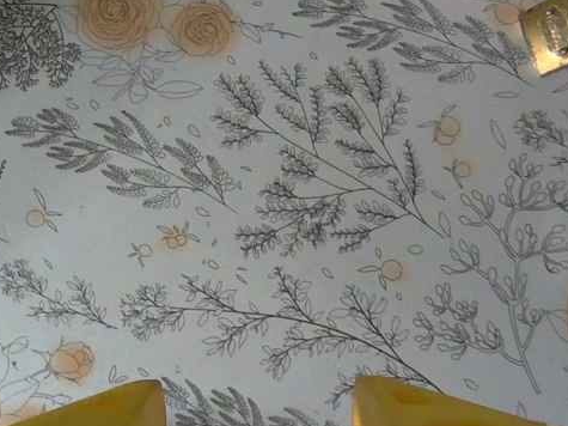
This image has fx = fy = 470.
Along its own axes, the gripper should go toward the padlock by 12.9 cm right and 6.4 cm up.
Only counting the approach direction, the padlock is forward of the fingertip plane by 13.9 cm.
